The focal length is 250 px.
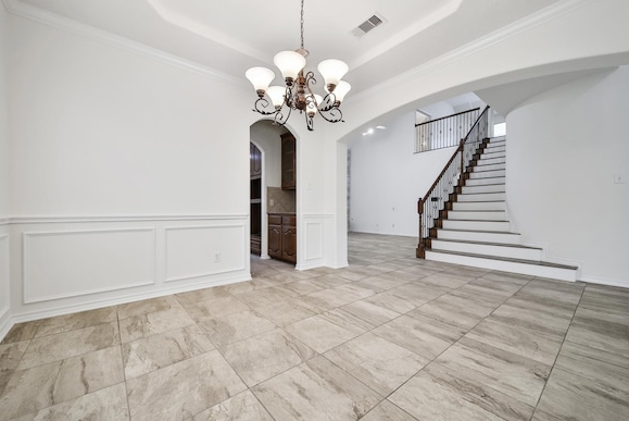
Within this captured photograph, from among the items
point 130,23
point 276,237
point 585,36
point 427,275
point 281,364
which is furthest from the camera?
point 276,237

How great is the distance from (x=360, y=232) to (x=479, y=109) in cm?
611

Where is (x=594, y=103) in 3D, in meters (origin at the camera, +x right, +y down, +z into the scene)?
(4.01, -1.52, 3.54)

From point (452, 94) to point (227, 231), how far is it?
11.3 feet

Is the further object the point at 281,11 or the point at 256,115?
the point at 256,115

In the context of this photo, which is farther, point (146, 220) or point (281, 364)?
point (146, 220)

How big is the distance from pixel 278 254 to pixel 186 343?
10.0ft

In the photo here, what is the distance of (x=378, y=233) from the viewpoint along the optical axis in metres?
10.1

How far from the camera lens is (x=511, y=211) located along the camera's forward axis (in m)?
4.89

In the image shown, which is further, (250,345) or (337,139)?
(337,139)

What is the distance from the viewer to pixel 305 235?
4283 millimetres

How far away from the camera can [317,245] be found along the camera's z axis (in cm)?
446

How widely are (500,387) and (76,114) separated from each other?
4.07 m

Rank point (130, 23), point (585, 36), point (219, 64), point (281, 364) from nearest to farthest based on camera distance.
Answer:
point (281, 364), point (585, 36), point (130, 23), point (219, 64)

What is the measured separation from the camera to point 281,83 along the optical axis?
362cm

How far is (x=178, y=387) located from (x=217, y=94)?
320 cm

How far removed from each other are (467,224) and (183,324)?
5.48 m

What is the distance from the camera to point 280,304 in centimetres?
270

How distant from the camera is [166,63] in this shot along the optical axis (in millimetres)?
2967

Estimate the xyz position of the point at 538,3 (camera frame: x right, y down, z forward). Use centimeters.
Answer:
(196, -181, 217)

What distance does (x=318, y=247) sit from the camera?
4.48m

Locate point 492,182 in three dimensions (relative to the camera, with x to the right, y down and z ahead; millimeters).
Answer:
(4291, -675, 5983)

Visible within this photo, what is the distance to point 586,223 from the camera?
143 inches
